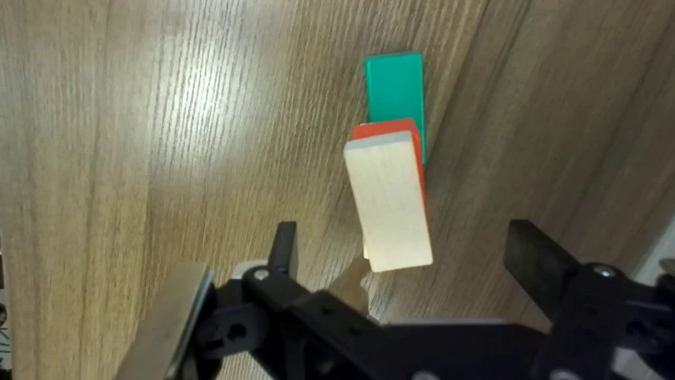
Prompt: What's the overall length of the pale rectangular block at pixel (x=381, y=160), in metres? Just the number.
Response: 0.062

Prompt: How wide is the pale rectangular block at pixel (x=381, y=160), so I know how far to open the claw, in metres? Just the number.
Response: 0.029

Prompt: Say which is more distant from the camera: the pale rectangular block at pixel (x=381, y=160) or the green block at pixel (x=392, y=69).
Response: green block

